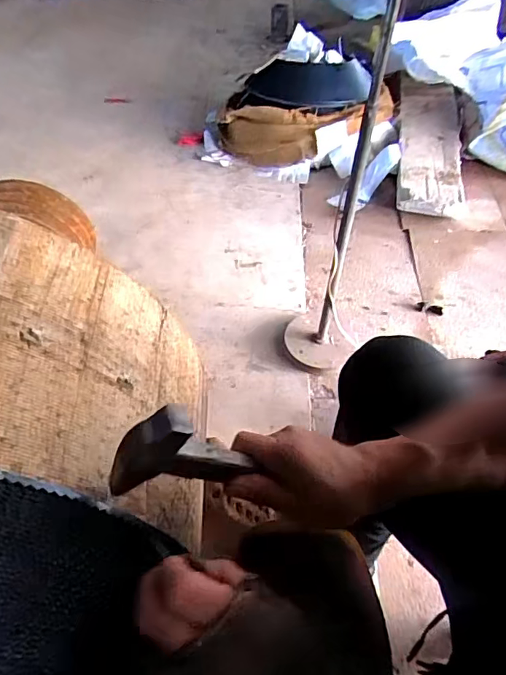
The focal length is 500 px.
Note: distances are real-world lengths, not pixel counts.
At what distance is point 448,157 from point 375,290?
1.773 feet

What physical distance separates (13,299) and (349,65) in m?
1.572

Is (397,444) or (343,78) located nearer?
(397,444)

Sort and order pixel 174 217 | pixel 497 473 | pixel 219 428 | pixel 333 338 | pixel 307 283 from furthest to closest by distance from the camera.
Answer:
1. pixel 174 217
2. pixel 307 283
3. pixel 333 338
4. pixel 219 428
5. pixel 497 473

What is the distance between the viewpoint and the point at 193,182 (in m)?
1.597

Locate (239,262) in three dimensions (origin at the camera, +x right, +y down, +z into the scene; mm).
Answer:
(-37, -207, 1368)

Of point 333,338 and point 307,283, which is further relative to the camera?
point 307,283

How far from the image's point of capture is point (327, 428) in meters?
1.045

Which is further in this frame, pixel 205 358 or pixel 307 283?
pixel 307 283

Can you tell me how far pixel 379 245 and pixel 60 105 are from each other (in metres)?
1.307

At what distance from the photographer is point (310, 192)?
1.566 meters

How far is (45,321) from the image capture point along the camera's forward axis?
0.396 m

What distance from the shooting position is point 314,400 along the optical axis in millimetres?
1083

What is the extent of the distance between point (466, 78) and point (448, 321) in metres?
0.993

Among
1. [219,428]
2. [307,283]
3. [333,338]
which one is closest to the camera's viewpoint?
[219,428]

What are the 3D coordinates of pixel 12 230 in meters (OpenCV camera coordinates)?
(-0.206, -0.092, 0.428)

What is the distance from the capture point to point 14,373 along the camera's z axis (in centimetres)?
35.6

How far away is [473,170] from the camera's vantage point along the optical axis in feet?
5.135

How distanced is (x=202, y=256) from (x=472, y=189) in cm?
85.0

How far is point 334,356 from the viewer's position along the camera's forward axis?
112.9 cm

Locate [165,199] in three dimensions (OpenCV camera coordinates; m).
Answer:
(-0.272, -0.428, 1.543)

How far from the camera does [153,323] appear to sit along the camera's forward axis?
499 mm

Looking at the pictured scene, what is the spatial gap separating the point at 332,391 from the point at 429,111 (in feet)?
3.719
